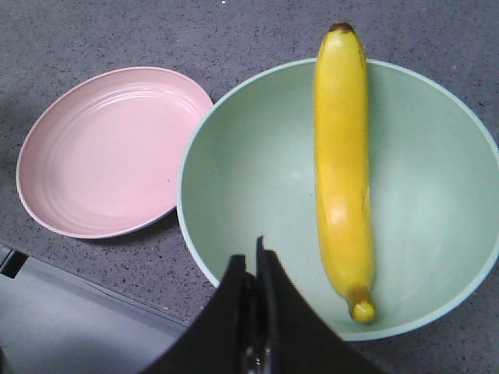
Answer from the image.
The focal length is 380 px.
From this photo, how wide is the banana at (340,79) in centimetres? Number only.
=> 3.7
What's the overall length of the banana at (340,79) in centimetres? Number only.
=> 18.5
